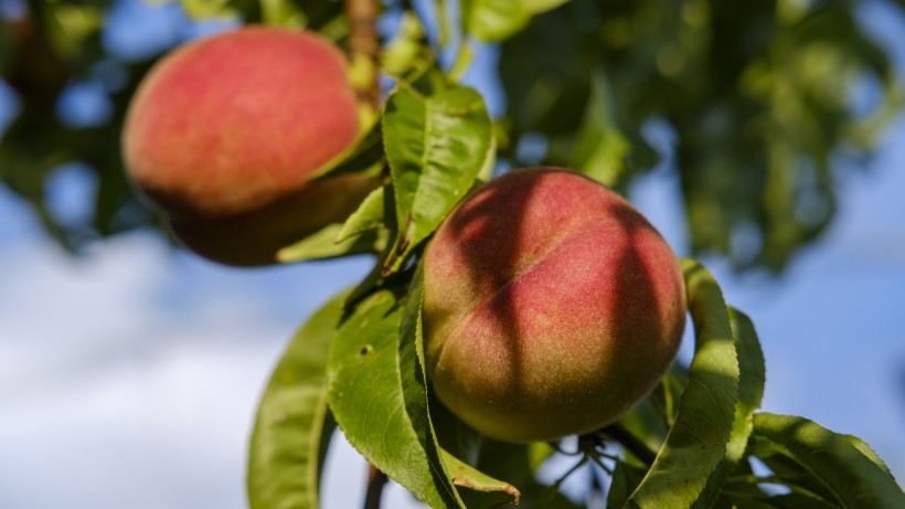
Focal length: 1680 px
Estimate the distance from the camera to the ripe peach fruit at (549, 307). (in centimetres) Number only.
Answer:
41.3
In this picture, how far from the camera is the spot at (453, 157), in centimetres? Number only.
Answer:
45.3
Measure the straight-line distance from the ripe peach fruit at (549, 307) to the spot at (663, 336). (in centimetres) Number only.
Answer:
3.3
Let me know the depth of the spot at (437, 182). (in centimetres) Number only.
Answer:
44.4
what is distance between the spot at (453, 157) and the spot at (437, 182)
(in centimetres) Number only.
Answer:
1.2
